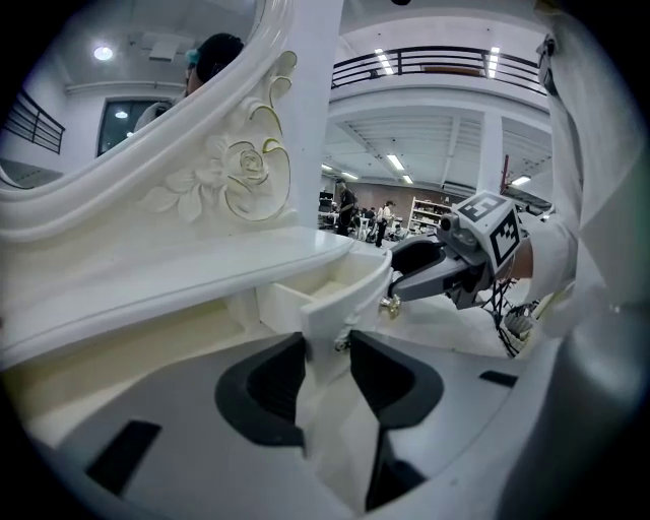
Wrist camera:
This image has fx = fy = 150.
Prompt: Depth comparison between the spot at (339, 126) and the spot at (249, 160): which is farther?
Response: The spot at (339, 126).

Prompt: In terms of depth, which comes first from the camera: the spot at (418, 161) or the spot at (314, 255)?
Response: The spot at (314, 255).

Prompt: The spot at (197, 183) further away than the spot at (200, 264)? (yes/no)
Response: Yes.

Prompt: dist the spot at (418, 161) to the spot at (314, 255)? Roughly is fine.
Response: 490 cm.

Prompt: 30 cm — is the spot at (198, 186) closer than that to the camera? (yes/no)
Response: Yes.

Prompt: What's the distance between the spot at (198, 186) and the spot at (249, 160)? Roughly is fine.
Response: 7 cm.

